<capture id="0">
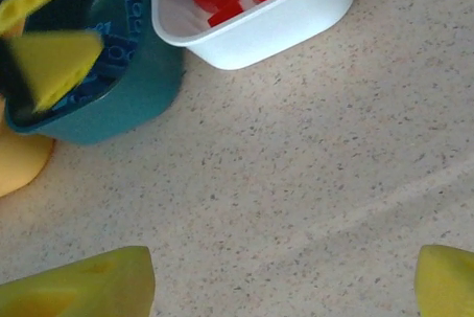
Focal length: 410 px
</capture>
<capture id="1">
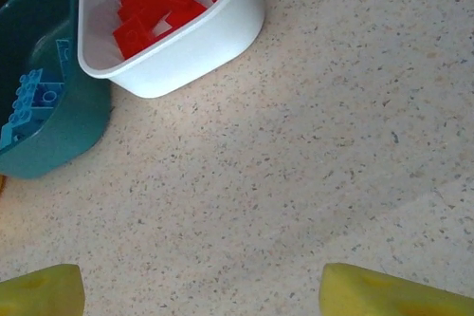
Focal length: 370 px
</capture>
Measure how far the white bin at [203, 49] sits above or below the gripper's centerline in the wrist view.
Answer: In the wrist camera image, the vertical offset of the white bin at [203, 49] from the gripper's pointing line is 0.013 m up.
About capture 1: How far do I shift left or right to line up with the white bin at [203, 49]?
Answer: Measured left/right from the fingertips, the white bin at [203, 49] sits 0.004 m to the right.
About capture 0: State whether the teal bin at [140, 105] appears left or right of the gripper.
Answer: With the gripper as reference, the teal bin at [140, 105] sits to the left.
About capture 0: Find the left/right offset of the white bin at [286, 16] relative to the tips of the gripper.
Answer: With respect to the gripper tips, the lateral displacement of the white bin at [286, 16] is 0.004 m to the right.
